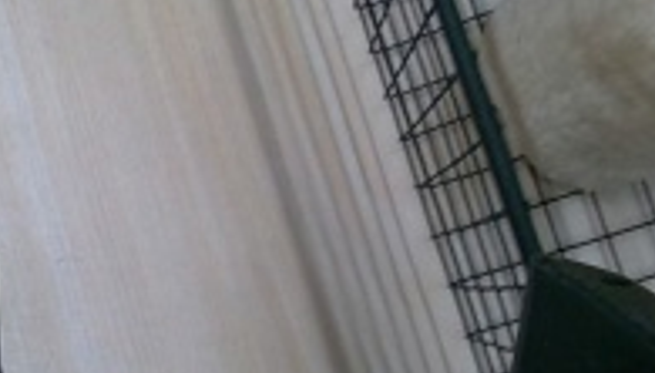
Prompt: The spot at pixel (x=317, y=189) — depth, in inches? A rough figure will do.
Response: 8 inches

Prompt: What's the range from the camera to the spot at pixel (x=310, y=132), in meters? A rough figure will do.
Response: 0.21 meters

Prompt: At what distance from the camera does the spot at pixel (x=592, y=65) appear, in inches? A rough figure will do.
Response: 6 inches

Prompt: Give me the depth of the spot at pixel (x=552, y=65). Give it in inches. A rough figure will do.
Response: 7 inches

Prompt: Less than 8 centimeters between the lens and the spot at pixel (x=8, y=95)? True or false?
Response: false

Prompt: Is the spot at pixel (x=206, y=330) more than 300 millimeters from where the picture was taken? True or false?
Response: false

